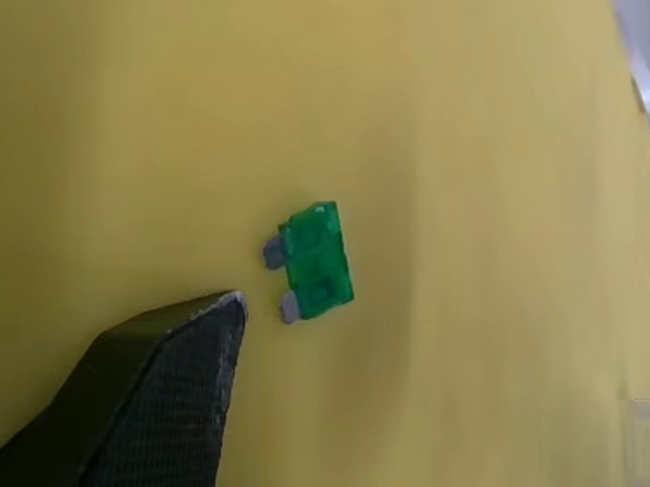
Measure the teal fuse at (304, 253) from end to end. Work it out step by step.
Physical span: about 1.9 cm
Opposite edges: (296, 212), (317, 318)
Apparent span = sqrt((317 - 296)^2 + (318 - 212)^2) = 108 px
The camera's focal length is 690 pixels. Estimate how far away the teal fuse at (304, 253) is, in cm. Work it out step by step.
Depth = focal length * physical span / apparent span = 690 * 1.9 / 108 = 12.1 cm
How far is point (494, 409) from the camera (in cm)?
20.8
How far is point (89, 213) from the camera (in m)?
0.08
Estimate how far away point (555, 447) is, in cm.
28.1
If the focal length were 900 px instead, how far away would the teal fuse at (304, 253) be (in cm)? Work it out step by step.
Depth = focal length * physical span / apparent span = 900 * 1.9 / 108 = 15.8 cm
